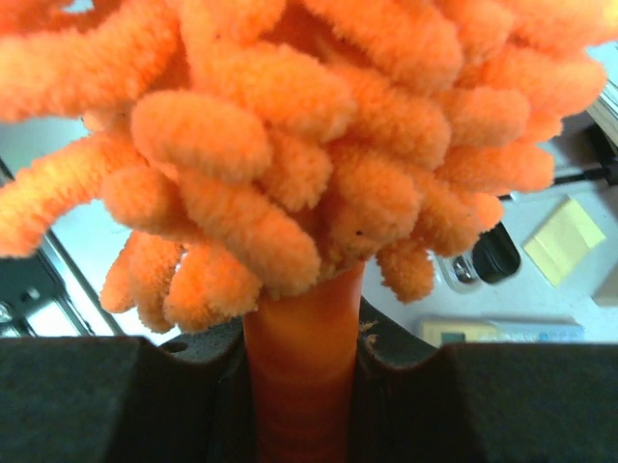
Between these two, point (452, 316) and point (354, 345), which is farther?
point (452, 316)

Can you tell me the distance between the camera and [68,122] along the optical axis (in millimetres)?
295

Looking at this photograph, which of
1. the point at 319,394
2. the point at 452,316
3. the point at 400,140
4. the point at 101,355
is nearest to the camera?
the point at 101,355

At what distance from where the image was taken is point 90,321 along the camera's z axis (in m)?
0.271

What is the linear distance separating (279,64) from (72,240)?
28.6 centimetres

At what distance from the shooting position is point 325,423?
84 millimetres

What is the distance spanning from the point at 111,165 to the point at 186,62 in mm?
19

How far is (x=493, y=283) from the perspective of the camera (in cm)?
29.9

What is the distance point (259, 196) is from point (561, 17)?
0.048 meters

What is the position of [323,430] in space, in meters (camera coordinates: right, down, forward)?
(0.004, 0.044, 0.085)

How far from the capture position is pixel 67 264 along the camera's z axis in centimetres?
27.5

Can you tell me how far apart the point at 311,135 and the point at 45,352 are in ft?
0.124

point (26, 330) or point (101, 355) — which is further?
point (26, 330)

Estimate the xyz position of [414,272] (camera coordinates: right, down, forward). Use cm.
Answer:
(1.9, 0.6, 6.7)

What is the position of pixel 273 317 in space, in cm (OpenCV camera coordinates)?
(-0.6, 1.5, 7.2)

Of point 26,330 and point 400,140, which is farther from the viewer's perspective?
point 26,330

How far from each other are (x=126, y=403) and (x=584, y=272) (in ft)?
1.468

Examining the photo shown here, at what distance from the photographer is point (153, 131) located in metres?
0.048

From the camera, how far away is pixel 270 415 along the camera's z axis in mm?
84

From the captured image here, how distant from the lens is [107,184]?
54 mm

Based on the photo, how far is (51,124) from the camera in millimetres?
292

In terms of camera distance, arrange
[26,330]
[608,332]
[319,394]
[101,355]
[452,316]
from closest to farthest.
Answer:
[101,355], [319,394], [26,330], [452,316], [608,332]

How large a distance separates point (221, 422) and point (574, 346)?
0.050 meters
